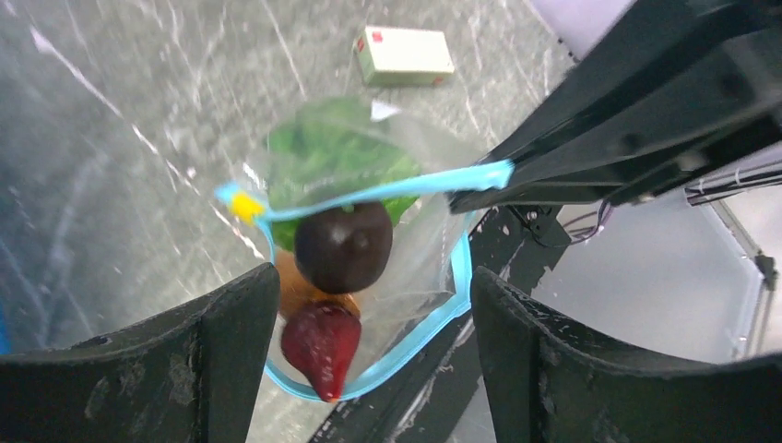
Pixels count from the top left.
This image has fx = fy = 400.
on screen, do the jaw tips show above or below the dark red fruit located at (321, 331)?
above
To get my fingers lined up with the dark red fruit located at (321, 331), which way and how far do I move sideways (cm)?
3.5 left
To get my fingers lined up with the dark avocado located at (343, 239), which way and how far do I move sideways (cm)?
2.1 left
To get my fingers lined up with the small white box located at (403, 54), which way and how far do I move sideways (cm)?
1.8 right
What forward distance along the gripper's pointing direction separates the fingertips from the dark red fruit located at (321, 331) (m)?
0.018
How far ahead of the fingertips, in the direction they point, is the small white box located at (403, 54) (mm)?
371
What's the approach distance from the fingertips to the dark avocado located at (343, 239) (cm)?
5.4
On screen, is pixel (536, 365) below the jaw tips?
yes
